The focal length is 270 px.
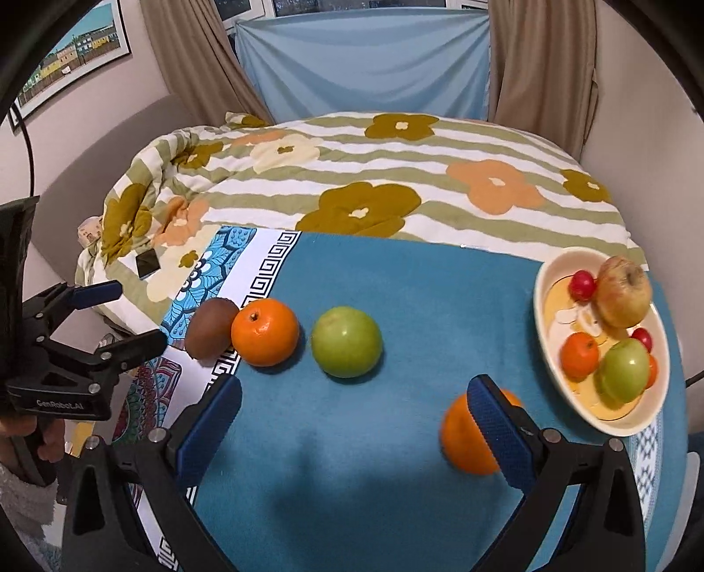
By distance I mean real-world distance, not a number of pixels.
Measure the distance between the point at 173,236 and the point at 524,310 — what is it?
35.11 inches

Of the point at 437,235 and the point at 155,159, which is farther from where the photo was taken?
the point at 155,159

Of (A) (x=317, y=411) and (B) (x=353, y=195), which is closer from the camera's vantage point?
(A) (x=317, y=411)

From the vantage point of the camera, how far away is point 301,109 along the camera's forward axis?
122.0cm

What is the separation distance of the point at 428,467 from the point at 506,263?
0.21 meters

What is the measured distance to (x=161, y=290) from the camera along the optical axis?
1.776 feet

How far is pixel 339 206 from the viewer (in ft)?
2.08

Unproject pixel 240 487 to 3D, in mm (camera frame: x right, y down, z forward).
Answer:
(-89, 146, 160)

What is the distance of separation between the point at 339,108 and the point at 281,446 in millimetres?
1538

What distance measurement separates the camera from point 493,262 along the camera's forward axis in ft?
0.85

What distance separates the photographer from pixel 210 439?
2.87 inches

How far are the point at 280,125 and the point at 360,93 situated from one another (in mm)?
470

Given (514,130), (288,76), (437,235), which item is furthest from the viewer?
(288,76)

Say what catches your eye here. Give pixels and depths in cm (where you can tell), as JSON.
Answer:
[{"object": "window", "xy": [334, 4]}, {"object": "pale blue cloth", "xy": [364, 66]}, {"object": "bed", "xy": [396, 175], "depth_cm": 66.9}]

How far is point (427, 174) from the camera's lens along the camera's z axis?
662 millimetres

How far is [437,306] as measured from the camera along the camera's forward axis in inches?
9.26

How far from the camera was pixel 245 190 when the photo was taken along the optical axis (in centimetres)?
75.4

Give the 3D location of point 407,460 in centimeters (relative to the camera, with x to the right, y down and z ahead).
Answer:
(3.8, 11.4, 16.5)
